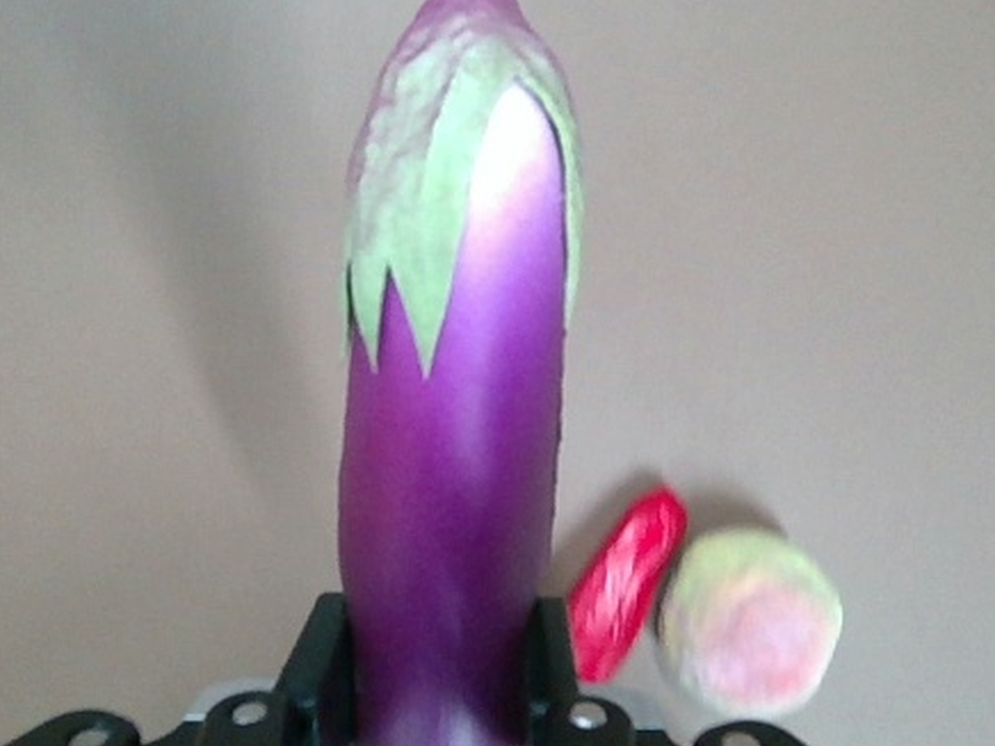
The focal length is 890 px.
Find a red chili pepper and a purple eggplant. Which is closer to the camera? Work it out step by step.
Red chili pepper: pixel (612, 598), depth ~ 38.7 cm
Purple eggplant: pixel (466, 160), depth ~ 11.6 cm
Depths: 11.6 < 38.7
Closer: purple eggplant
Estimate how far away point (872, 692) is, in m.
0.430
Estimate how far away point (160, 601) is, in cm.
39.2
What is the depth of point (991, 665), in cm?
43.4
